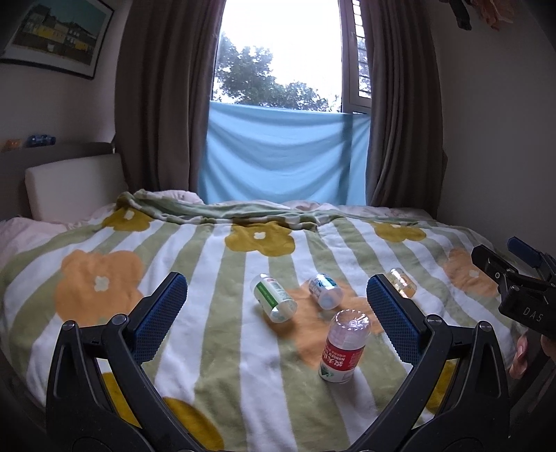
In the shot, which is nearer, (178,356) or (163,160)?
(178,356)

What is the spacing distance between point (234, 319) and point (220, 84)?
125.2cm

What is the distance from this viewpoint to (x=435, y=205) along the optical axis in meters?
1.16

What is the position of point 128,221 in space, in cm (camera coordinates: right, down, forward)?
(-55.6, 2.8, 65.6)

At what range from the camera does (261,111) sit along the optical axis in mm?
1102

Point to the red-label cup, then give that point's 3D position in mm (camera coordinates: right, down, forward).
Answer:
[343, 344], at (85, 167, 229)

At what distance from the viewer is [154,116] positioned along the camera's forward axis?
858 millimetres

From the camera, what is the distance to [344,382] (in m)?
0.25

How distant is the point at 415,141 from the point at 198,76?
1336mm

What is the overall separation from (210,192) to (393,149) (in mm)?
1128

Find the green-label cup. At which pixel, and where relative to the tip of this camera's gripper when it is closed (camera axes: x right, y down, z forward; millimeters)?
[274,297], offset (-6, 122, 254)

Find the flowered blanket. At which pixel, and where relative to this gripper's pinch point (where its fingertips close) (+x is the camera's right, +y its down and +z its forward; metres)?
(208, 347), offset (-0.122, 0.200, 0.177)

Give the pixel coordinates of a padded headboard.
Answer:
[72, 184]

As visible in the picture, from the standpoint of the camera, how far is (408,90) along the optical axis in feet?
3.39

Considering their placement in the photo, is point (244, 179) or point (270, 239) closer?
point (270, 239)

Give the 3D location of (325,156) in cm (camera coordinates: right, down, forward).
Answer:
(28.8, -34.9, 123.8)

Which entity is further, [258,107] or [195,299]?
[258,107]

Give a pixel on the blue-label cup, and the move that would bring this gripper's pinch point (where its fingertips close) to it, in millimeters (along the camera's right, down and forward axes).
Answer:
[325, 290], offset (99, 125, 290)

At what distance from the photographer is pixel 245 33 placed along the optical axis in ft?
3.30

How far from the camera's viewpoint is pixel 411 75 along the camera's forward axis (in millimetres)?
989

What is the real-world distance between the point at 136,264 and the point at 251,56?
128.8 centimetres

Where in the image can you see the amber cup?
(403, 282)

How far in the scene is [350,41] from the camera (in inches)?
42.76
